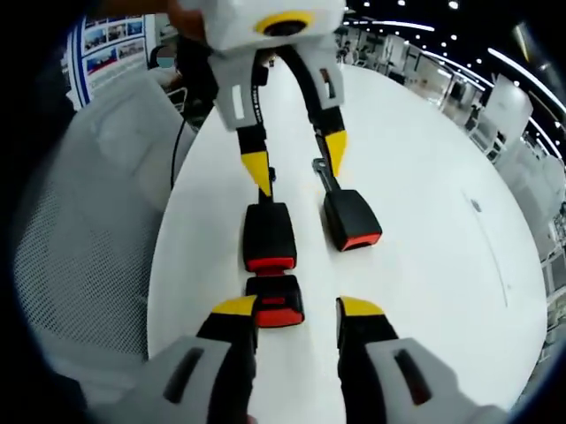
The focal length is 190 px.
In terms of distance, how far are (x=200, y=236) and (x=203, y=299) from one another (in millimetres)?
76

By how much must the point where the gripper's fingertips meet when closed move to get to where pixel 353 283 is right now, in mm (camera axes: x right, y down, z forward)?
(64, 8, 58)

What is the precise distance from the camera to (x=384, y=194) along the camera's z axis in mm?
258

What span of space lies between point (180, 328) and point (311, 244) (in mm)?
171

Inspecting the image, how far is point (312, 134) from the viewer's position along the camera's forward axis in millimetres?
338

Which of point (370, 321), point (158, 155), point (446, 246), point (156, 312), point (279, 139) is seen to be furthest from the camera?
point (279, 139)

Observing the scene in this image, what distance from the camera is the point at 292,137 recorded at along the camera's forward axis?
327 mm

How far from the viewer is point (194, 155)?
0.288 metres

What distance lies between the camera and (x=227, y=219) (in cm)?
21.9

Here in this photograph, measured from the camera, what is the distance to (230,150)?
0.297 m

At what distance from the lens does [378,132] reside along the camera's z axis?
1.228 ft

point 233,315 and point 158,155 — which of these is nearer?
point 233,315

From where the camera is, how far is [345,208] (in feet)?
0.662

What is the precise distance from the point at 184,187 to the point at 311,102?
0.705ft

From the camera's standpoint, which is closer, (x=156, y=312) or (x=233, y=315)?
(x=233, y=315)

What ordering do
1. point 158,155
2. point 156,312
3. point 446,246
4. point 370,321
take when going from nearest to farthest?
point 370,321 → point 156,312 → point 446,246 → point 158,155

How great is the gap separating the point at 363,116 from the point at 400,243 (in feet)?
1.235

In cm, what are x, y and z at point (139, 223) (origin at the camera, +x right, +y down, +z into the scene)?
(-20.8, 0.9, 19.8)

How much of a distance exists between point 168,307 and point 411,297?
27.3 cm

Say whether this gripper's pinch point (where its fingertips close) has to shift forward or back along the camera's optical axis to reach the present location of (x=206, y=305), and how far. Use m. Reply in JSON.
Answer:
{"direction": "forward", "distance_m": 0.035}

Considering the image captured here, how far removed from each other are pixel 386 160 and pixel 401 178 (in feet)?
0.164

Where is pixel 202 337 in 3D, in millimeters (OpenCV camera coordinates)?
(-37, 51, 62)

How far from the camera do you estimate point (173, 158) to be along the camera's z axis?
27.7 centimetres

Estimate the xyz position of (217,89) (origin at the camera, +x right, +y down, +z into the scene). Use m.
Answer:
(-0.051, -0.092, 0.104)

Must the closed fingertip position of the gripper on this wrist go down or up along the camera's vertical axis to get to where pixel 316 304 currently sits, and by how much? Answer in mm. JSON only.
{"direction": "down", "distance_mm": 24}

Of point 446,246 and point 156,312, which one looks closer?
point 156,312

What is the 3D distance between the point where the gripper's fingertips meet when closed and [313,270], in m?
0.068
